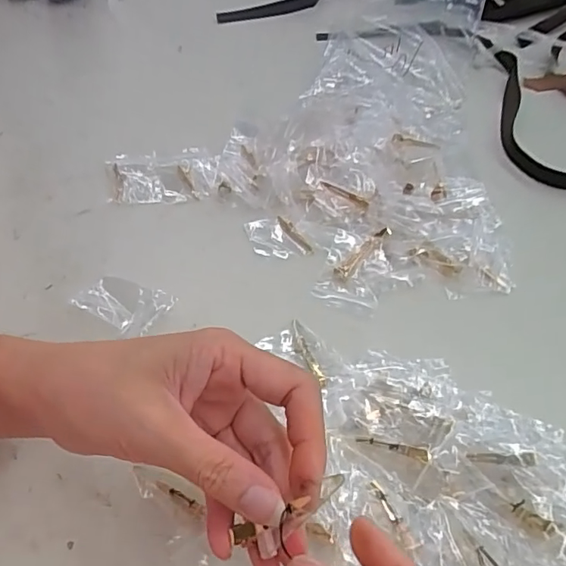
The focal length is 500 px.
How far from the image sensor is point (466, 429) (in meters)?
0.28

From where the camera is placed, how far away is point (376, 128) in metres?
0.46

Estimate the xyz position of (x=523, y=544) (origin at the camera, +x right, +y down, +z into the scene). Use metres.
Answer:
(0.114, 0.125, 0.234)

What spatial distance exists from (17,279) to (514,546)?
372mm

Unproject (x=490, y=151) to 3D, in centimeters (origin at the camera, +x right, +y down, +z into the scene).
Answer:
(17.9, -11.1, 47.1)

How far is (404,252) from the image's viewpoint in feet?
1.27

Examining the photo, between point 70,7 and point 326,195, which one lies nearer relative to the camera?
point 326,195

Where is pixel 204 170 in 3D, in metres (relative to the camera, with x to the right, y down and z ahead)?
(-0.073, -0.099, 0.464)

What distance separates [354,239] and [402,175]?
0.08 meters

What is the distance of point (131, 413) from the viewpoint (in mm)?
185

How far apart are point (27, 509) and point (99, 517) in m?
0.04

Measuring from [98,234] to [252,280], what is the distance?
140mm

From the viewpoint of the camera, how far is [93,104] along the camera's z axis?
61.6 centimetres

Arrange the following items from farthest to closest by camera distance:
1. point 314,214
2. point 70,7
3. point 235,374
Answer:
point 70,7, point 314,214, point 235,374

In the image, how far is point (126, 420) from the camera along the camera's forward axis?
7.27 inches

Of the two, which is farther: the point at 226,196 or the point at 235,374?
the point at 226,196

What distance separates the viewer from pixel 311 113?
49.4 centimetres

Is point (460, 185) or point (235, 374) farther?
point (460, 185)

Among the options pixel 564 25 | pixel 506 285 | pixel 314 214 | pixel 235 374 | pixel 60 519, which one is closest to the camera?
pixel 235 374

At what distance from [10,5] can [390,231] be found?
684 mm

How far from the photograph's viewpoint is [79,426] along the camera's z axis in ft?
0.62

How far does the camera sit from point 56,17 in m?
0.72
